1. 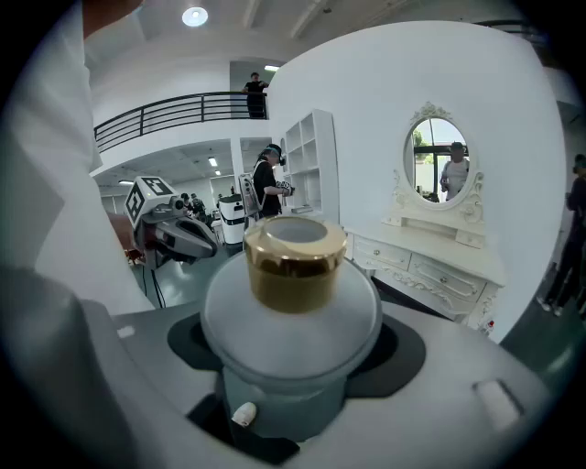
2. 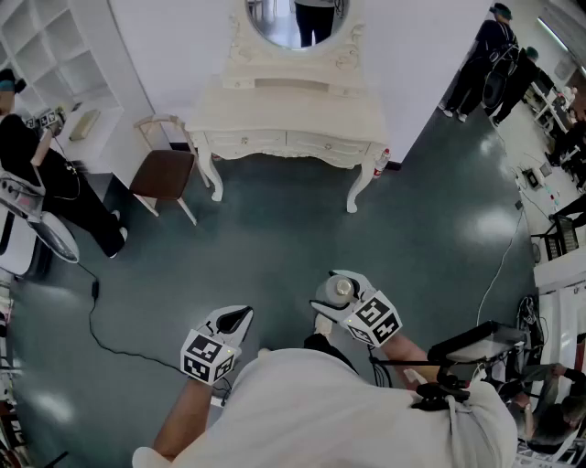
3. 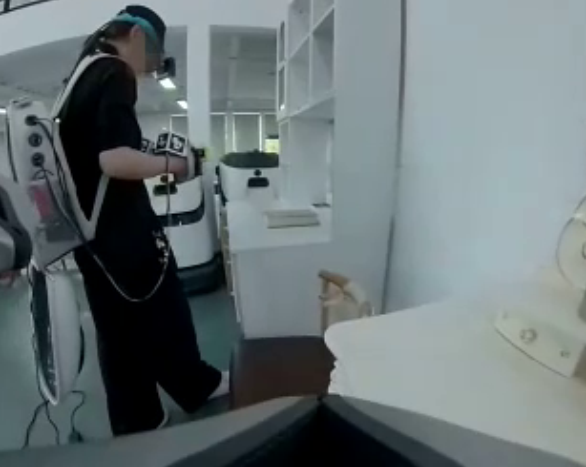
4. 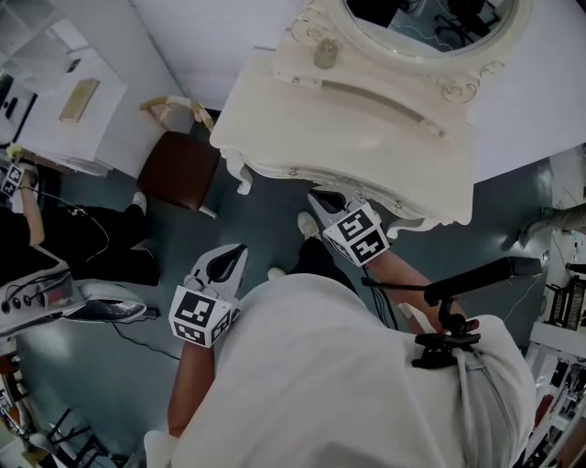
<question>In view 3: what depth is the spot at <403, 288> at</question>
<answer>~105 centimeters</answer>
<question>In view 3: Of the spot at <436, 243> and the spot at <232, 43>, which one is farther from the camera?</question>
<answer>the spot at <232, 43></answer>
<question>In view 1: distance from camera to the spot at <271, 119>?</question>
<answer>~290 centimeters</answer>
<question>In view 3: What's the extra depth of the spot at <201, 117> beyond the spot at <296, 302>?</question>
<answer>~205 centimeters</answer>
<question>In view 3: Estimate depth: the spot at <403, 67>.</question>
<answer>~94 centimeters</answer>
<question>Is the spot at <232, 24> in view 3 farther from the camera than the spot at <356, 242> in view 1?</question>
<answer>yes</answer>
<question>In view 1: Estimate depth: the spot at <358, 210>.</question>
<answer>~150 centimeters</answer>
